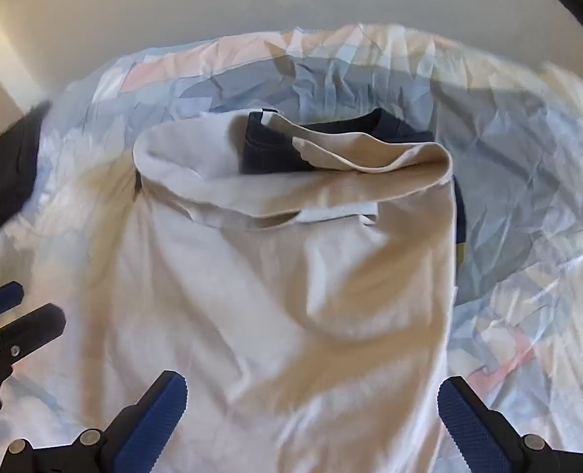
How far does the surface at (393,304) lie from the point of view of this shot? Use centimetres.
19.2 cm.
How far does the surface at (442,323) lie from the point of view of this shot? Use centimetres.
17.8 cm.
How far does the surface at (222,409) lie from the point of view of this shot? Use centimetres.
18.8 cm.
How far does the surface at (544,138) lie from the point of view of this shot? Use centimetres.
21.7 cm.
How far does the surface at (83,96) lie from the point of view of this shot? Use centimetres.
36.0 cm.
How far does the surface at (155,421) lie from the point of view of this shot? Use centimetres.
7.8 cm.
